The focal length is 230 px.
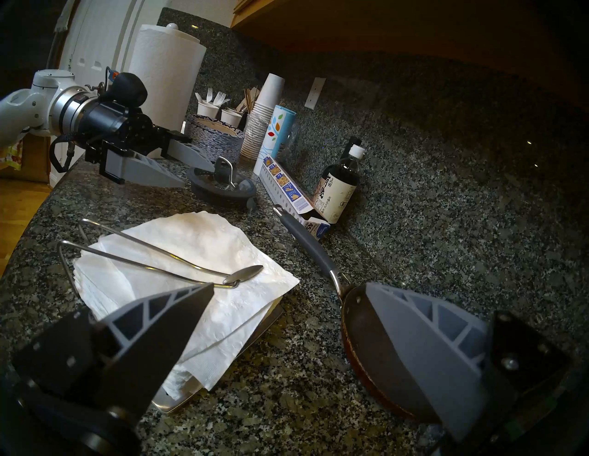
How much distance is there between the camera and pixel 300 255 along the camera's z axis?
1.353ft

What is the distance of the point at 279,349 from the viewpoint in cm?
24.0

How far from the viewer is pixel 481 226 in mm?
326

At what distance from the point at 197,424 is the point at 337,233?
1.563ft

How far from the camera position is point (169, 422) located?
0.465 feet

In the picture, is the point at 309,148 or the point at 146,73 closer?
the point at 146,73

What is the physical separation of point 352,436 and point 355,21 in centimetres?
70.5

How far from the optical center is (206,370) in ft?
0.494

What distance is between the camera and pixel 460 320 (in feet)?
0.212

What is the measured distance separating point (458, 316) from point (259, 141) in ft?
2.676

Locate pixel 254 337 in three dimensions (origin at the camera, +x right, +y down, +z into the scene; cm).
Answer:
(-3.9, 12.0, 23.5)

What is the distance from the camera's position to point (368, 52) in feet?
1.830

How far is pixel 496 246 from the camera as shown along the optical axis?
30.4 centimetres

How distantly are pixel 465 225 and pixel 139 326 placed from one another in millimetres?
451

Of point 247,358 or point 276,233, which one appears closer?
point 247,358

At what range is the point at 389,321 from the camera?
0.278ft

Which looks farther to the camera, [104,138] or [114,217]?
[114,217]

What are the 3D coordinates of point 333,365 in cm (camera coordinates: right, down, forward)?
(5.0, 16.2, 24.6)

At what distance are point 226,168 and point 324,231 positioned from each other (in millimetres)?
256

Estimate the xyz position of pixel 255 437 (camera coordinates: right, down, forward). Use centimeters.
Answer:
(-2.9, 17.5, 15.8)

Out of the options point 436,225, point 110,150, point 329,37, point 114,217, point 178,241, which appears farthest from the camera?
point 329,37

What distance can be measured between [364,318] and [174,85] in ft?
1.965

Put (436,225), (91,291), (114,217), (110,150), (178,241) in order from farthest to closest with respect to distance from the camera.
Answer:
1. (436,225)
2. (114,217)
3. (178,241)
4. (110,150)
5. (91,291)
